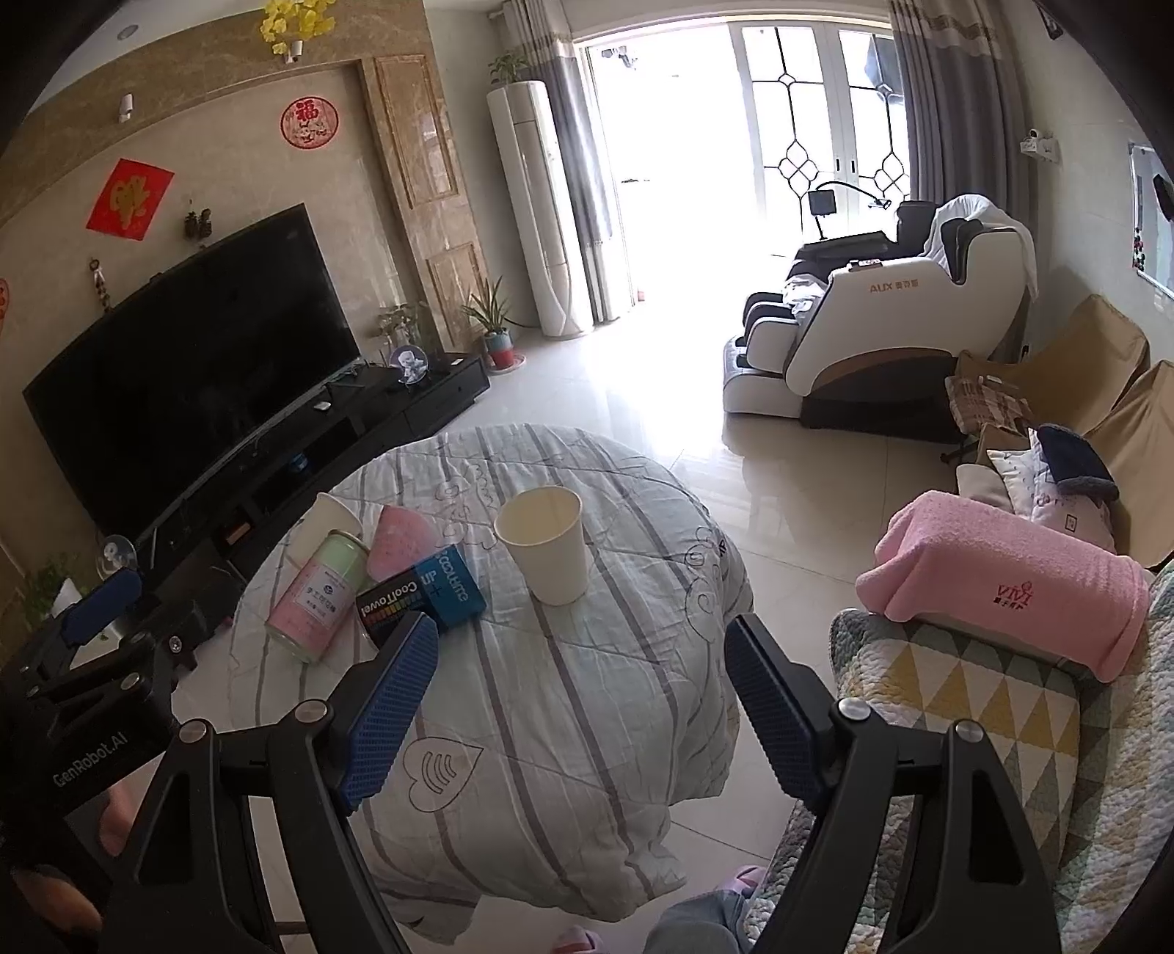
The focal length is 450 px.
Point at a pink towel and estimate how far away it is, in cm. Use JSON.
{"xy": [960, 555], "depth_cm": 49.8}
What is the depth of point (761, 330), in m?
1.54
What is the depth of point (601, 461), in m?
0.54
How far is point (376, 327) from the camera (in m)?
2.08
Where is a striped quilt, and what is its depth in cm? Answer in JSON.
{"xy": [548, 753], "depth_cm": 29.5}
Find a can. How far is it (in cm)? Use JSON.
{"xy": [315, 604], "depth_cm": 37.6}
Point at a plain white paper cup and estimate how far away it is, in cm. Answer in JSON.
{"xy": [540, 525], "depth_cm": 39.5}
